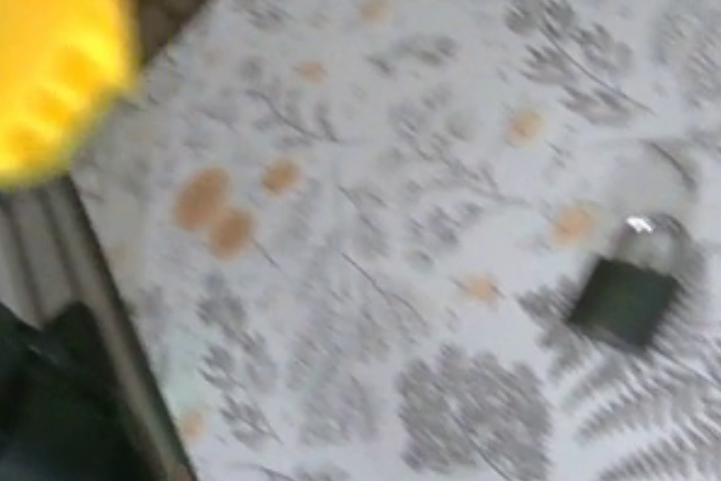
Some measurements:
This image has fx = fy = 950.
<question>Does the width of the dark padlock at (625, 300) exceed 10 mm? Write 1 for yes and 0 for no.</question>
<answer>1</answer>
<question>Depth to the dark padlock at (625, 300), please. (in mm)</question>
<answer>324</answer>
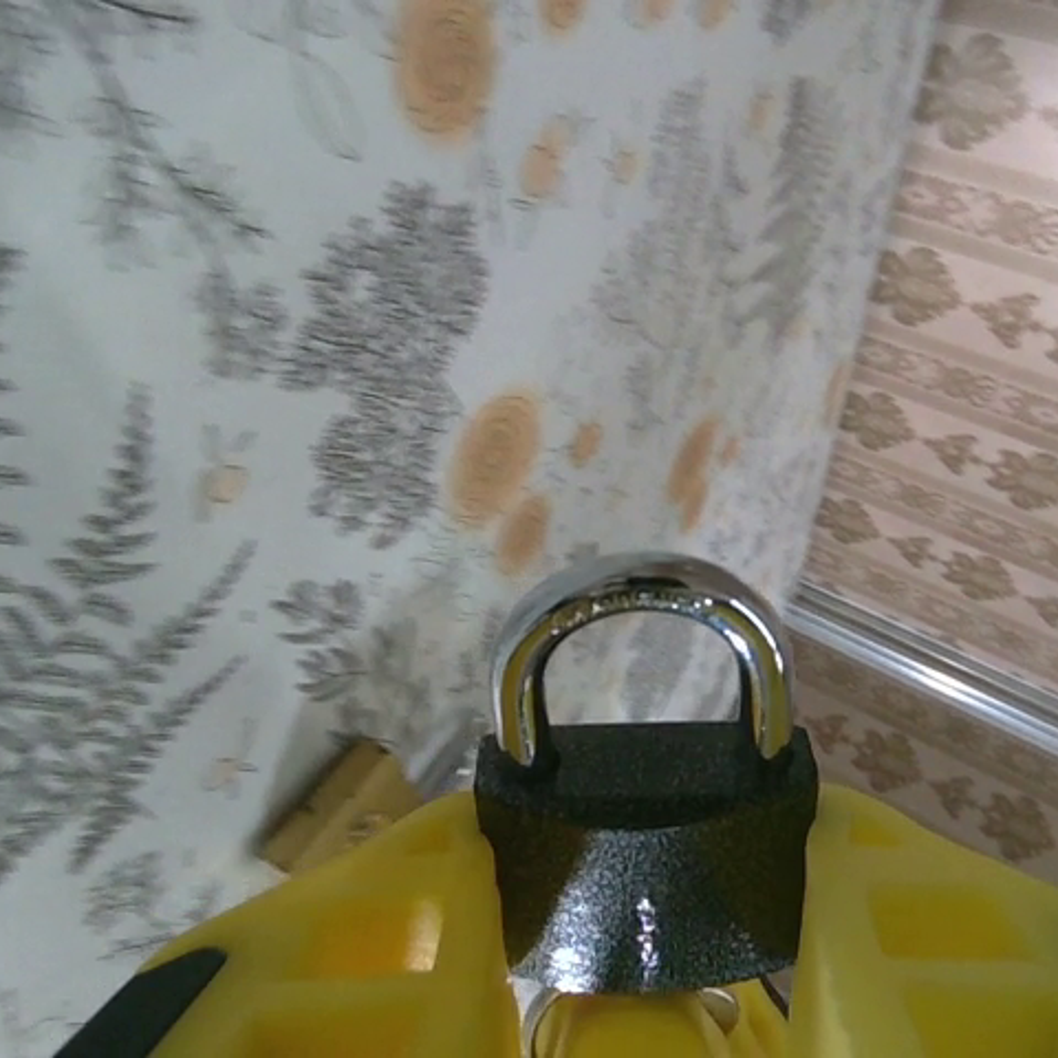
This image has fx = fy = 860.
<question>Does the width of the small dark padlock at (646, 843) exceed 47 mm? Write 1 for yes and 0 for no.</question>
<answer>0</answer>
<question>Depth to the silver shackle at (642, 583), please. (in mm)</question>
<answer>80</answer>
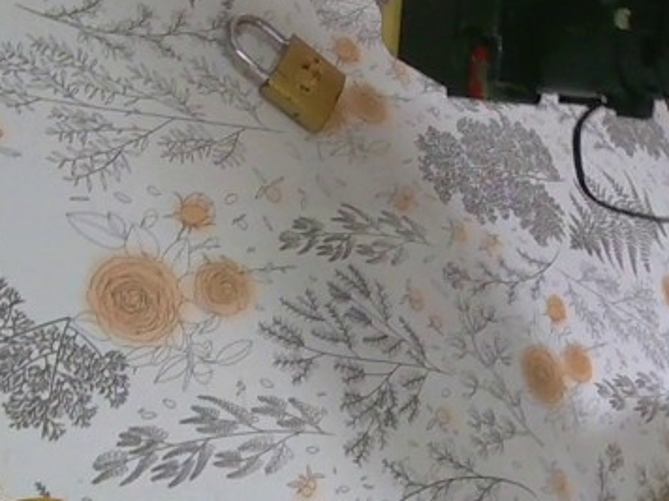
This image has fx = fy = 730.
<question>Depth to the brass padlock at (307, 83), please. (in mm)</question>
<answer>407</answer>
